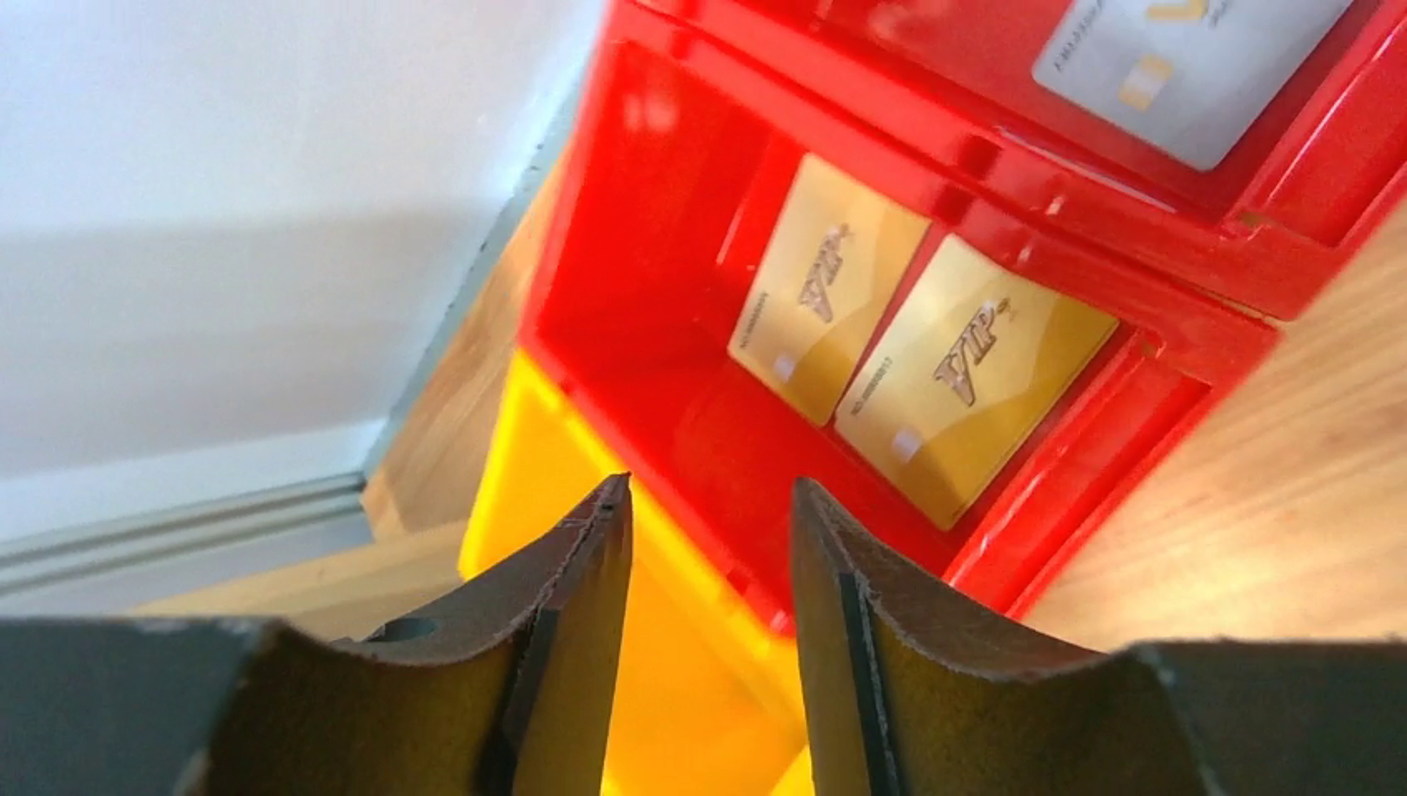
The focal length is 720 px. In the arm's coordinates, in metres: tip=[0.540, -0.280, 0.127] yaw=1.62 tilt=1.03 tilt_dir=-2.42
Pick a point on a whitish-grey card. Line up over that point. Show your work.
Whitish-grey card: pixel (1187, 57)
Where the gripper would land: (960, 425)
Offset right in the image ~ 0.053 m
Offset up in the image ~ 0.098 m
Image right, in the arm's axes = (cos(yaw), sin(yaw)) = (cos(1.62), sin(1.62)) = (-0.049, 0.999)
Image up, in the arm's axes = (-sin(yaw), cos(yaw)) = (-0.999, -0.049)
Move = offset right * image right + offset up * image up = 0.053 * (-0.049, 0.999) + 0.098 * (-0.999, -0.049) = (-0.100, 0.048) m
New position = tip + move = (0.540, -0.280) + (-0.100, 0.048) = (0.440, -0.232) m
Length of the move = sqrt((-0.100)**2 + 0.048**2) = 0.111 m
Lined up to begin with (within 0.02 m)? 0.111 >= 0.02, so no
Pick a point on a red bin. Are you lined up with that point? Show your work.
Red bin: pixel (664, 199)
Where the gripper would land: (960, 425)
Offset right in the image ~ -0.093 m
Offset up in the image ~ 0.072 m
Image right, in the arm's axes = (cos(yaw), sin(yaw)) = (cos(1.62), sin(1.62)) = (-0.049, 0.999)
Image up, in the arm's axes = (-sin(yaw), cos(yaw)) = (-0.999, -0.049)
Move = offset right * image right + offset up * image up = -0.093 * (-0.049, 0.999) + 0.072 * (-0.999, -0.049) = (-0.067, -0.096) m
New position = tip + move = (0.540, -0.280) + (-0.067, -0.096) = (0.473, -0.376) m
Length of the move = sqrt((-0.067)**2 + (-0.096)**2) = 0.117 m
Lined up (within 0.02 m)? 0.117 >= 0.02, so no
